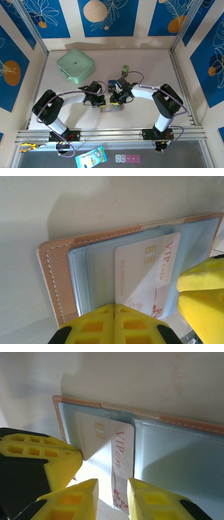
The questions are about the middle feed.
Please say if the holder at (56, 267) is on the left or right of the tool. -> I'd say left.
